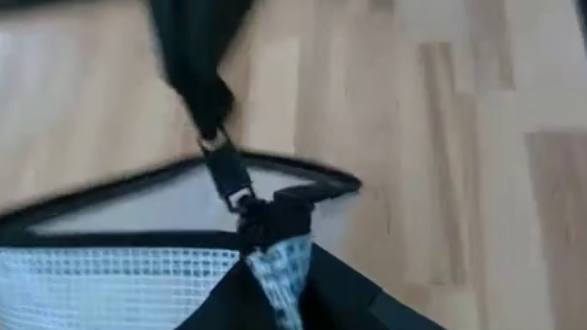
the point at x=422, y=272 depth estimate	34.0cm
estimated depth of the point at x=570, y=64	39.0cm
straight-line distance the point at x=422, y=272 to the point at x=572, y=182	12.3cm
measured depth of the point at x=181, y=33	12.0cm
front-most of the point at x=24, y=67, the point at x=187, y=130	the point at x=187, y=130
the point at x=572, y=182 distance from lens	34.9cm
